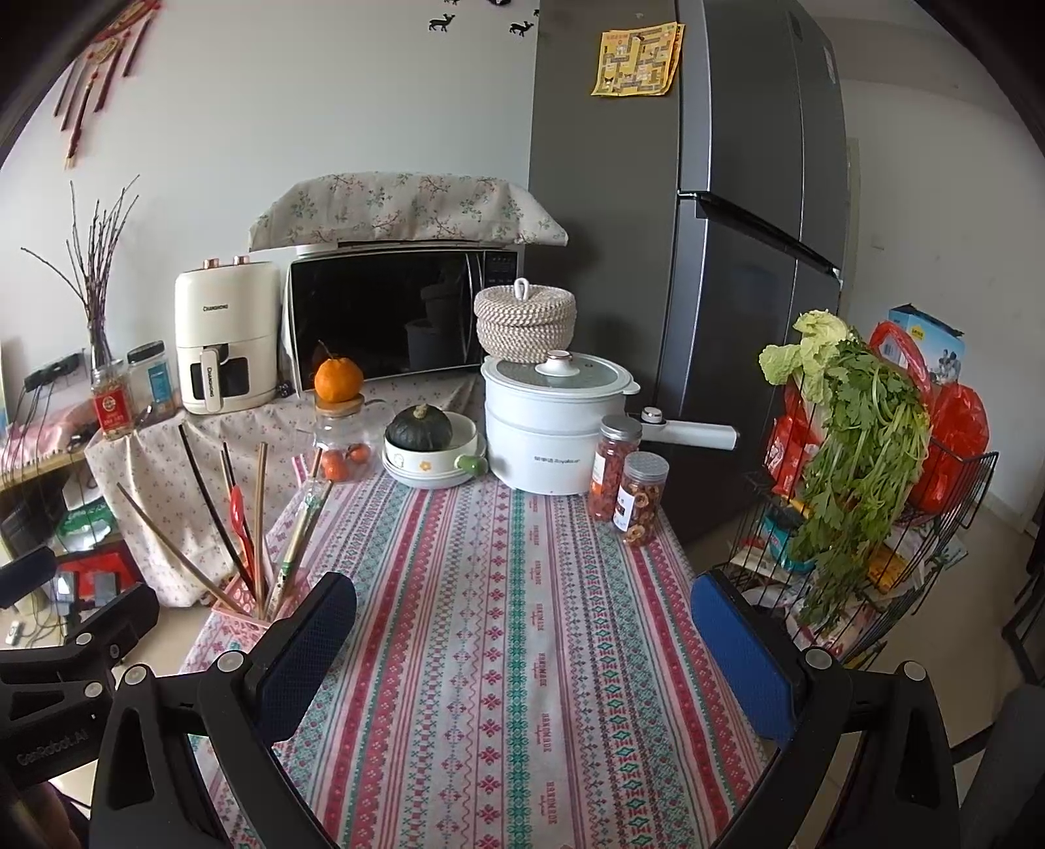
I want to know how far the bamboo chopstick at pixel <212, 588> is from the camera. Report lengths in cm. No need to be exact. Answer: Somewhere near 25 cm.
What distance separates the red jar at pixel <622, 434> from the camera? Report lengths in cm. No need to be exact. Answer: Estimated at 52 cm.
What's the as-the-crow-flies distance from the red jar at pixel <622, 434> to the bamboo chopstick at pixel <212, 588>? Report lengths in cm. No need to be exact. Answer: They're about 49 cm apart.
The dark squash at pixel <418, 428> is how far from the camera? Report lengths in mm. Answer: About 600 mm from the camera.
